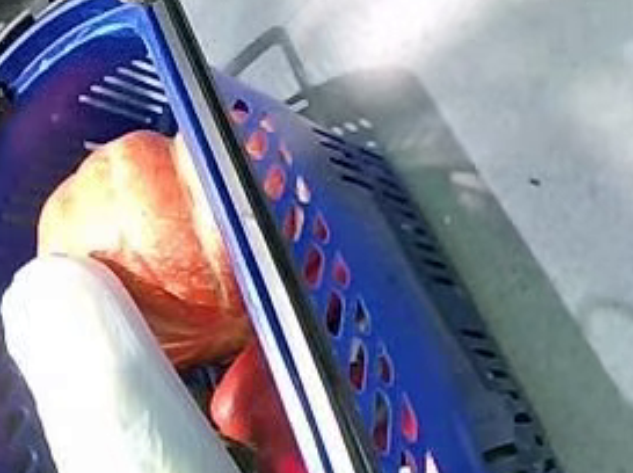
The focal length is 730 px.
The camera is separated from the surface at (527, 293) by 62.2 cm.
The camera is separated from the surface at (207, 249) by 45.5 cm.
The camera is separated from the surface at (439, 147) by 67.3 cm.
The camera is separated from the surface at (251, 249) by 30.7 cm.
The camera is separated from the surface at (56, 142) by 53.5 cm.
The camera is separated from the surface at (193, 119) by 33.6 cm.
